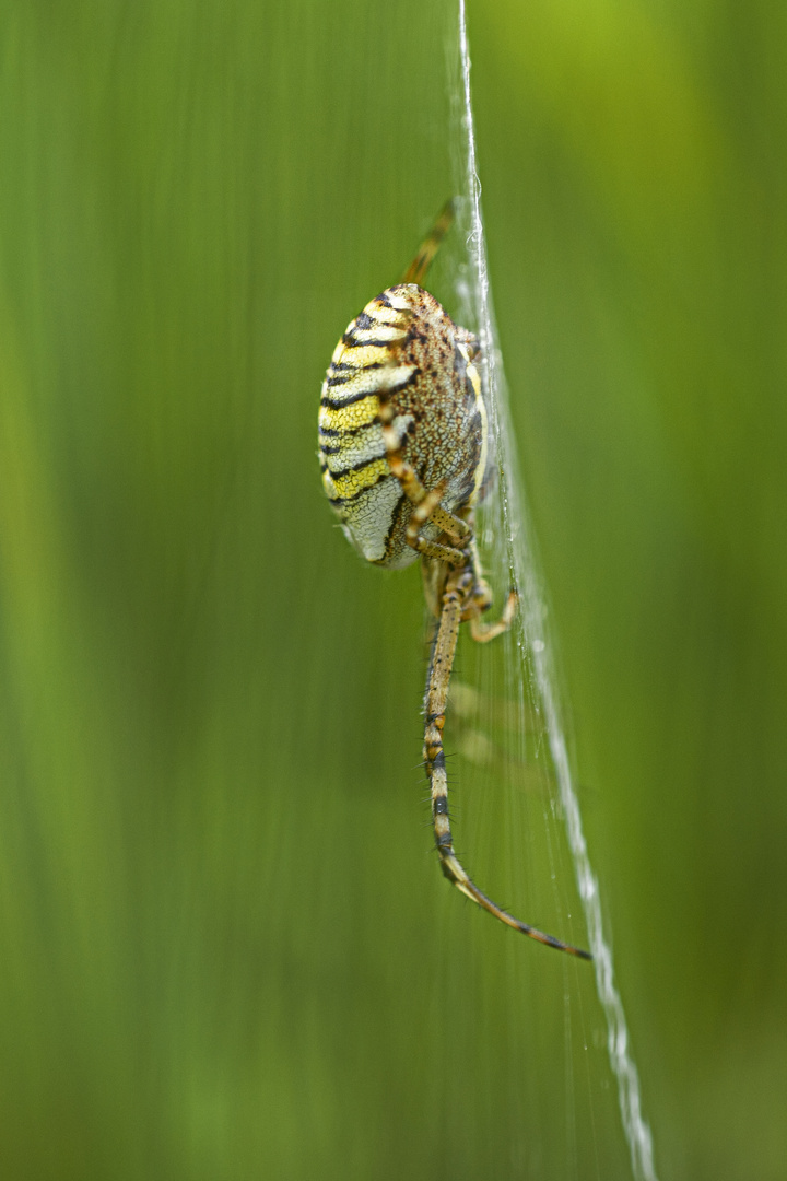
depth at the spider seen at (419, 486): 6 centimeters.
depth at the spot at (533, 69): 7 centimeters.
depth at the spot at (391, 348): 6 centimeters.
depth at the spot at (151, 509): 7 centimeters.
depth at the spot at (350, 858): 7 centimeters.
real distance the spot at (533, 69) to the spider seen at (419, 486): 3 centimeters.
